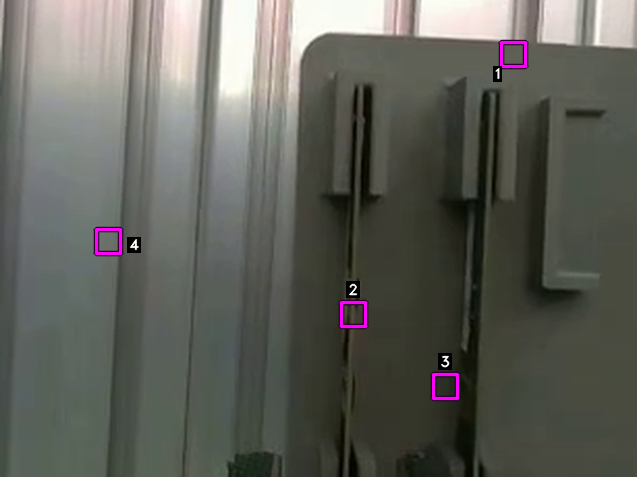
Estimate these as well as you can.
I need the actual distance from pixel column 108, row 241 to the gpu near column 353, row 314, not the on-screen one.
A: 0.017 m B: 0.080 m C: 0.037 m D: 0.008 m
B
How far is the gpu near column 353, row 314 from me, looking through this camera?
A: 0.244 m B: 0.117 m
A
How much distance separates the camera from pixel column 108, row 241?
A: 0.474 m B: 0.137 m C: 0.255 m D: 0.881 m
C
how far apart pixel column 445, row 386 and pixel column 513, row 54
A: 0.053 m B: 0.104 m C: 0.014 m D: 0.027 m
B
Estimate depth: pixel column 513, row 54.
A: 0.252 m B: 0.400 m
A
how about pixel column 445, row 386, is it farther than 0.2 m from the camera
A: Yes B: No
A
